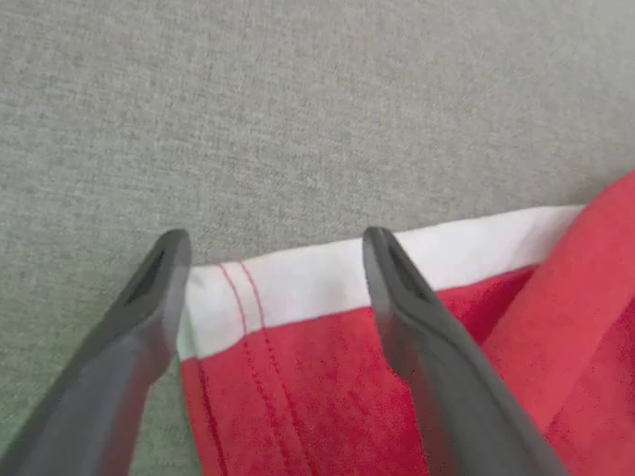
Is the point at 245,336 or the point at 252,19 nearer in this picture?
the point at 245,336

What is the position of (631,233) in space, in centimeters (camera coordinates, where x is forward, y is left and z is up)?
(16.0, -10.2, 0.2)

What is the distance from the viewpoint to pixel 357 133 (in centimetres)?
14.8

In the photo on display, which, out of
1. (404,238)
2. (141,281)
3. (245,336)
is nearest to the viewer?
(141,281)

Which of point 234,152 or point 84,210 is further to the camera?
point 234,152

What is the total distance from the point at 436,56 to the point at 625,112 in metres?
0.107

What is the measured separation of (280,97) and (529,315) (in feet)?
0.316

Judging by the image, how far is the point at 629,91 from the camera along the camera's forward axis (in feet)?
0.760

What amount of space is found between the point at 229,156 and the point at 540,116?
5.34 inches

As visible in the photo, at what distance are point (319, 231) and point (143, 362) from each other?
0.066 meters

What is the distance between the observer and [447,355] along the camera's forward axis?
0.080m

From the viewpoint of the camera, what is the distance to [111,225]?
10.7cm

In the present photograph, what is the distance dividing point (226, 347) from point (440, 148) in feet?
0.333

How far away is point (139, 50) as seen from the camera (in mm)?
124

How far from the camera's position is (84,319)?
0.099 m

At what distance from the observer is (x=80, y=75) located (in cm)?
11.4

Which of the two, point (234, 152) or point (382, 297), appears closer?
point (382, 297)

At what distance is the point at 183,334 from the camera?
106 millimetres

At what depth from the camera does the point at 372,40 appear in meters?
0.165

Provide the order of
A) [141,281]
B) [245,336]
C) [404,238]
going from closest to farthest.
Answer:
[141,281] → [245,336] → [404,238]

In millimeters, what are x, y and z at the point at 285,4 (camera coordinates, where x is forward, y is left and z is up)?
(153, 11, 82)

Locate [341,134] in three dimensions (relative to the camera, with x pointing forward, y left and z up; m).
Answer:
(0.145, -0.007, 0.033)

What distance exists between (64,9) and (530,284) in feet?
0.518
